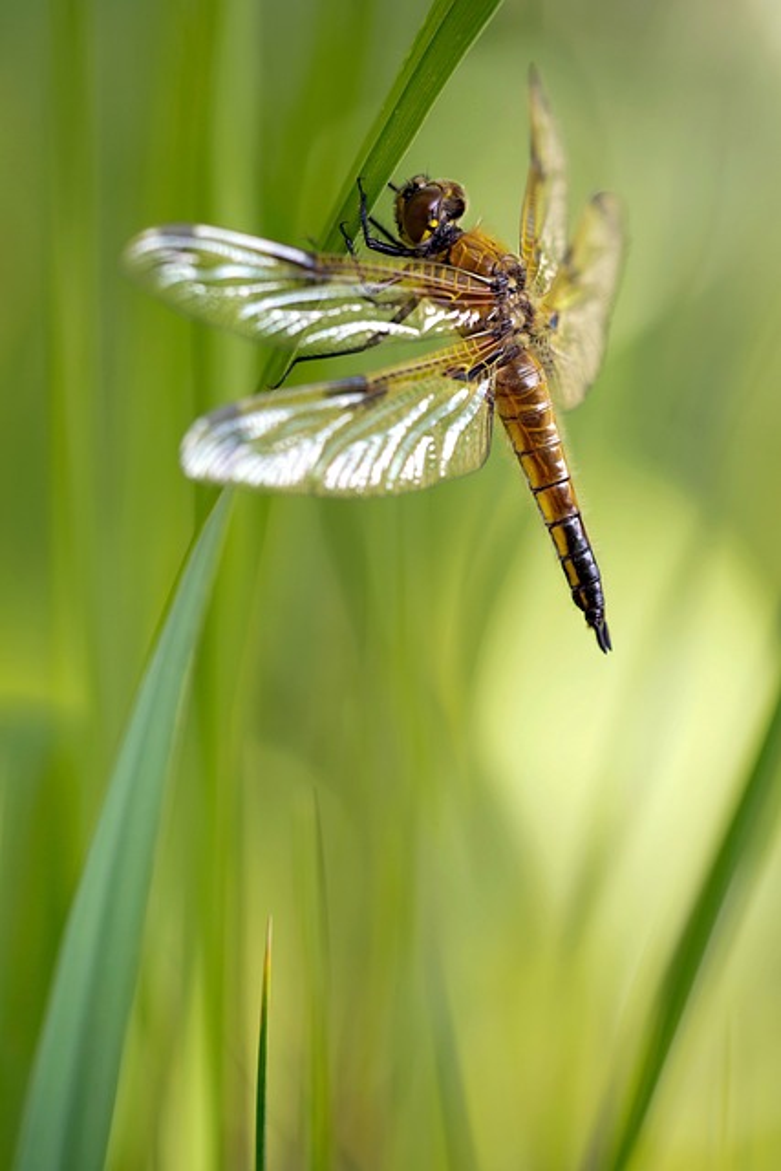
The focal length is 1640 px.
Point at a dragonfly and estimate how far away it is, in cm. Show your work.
Position in the image: (406, 300)
Endpoints: (132, 273), (604, 344)
Span in the image = √((604 - 132)² + (344 - 273)²) = 477 px
True span ≈ 4.2 cm
Distance from the camera = focal length × true span / span in the image = 1640 × 4.2 / 477 = 14.4 cm
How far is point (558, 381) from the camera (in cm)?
15.4
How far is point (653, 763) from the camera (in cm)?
16.5
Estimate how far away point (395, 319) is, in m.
0.145
